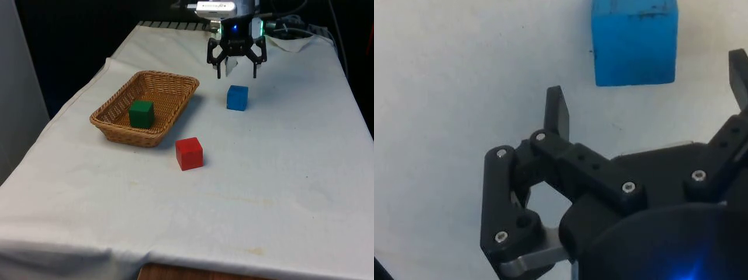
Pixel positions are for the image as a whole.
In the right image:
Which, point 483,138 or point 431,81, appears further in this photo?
point 483,138

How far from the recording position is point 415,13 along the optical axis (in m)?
0.333

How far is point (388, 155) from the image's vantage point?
42.9 centimetres

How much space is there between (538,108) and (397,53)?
11.1 cm

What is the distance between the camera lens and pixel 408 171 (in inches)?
17.36

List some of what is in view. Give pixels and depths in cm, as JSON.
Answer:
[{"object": "white cloth", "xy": [447, 41], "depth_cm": 34.6}, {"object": "blue block", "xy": [634, 29], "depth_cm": 26.9}]

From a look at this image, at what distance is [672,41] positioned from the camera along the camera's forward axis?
0.271m

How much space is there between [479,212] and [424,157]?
0.269 ft

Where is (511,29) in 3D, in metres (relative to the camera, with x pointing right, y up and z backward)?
(-0.035, 0.077, -0.334)

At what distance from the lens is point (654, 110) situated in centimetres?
36.8

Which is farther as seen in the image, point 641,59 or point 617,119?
point 617,119

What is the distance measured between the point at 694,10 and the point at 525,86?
135 mm

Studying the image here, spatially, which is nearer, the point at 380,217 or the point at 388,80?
the point at 388,80

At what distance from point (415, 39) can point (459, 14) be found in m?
0.041

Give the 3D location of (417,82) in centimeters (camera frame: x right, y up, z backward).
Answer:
(-11.1, 4.4, -37.3)

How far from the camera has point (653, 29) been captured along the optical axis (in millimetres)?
268

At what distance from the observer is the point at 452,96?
14.90 inches

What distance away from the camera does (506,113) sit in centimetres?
38.5
